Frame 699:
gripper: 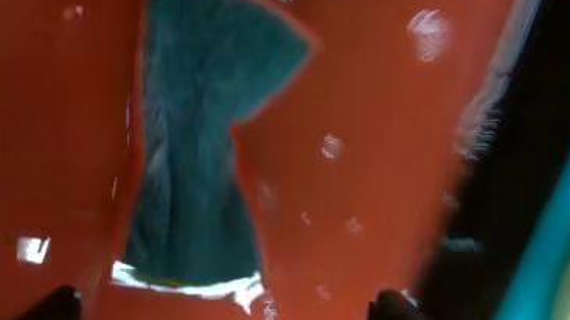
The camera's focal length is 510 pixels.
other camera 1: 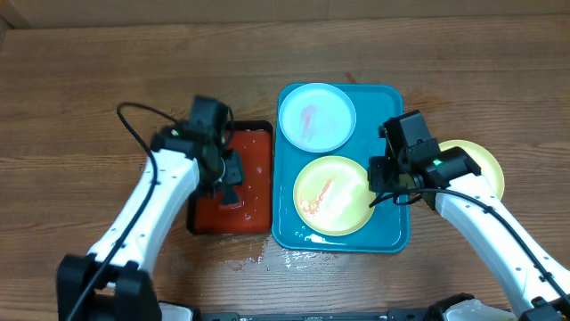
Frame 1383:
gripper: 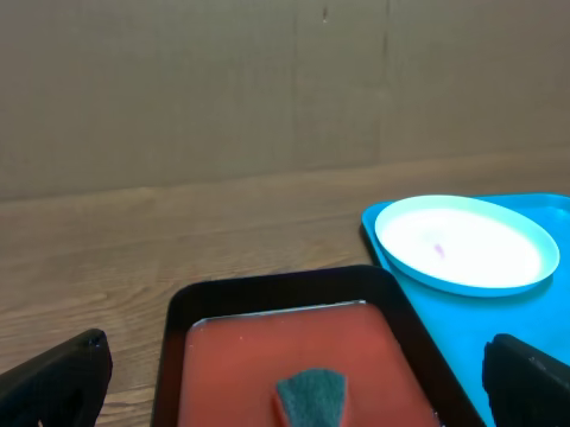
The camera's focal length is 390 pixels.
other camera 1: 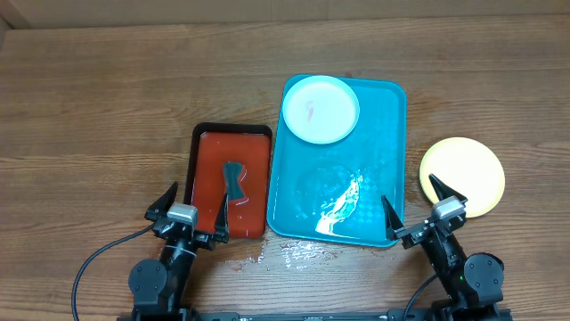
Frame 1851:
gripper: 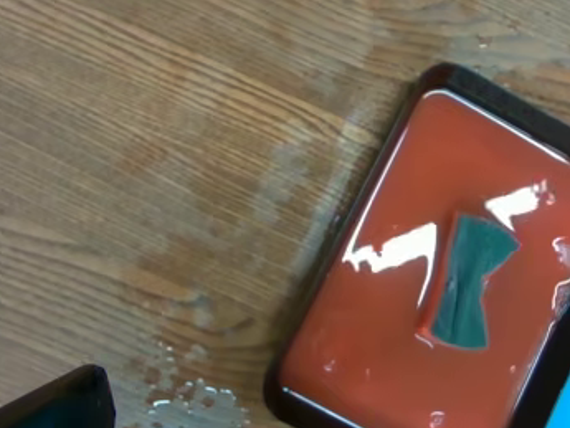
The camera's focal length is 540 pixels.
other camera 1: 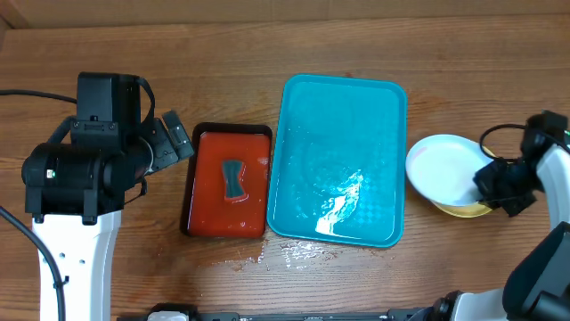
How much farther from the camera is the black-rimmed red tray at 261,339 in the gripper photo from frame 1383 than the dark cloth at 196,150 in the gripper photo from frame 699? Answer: 6.7 inches
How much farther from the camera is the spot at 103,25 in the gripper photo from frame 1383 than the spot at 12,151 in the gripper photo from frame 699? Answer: 13.4 inches
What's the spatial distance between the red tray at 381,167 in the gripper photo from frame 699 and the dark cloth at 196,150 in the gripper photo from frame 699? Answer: 2.6 inches
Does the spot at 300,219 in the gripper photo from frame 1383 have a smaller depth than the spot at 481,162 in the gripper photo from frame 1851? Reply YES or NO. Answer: NO
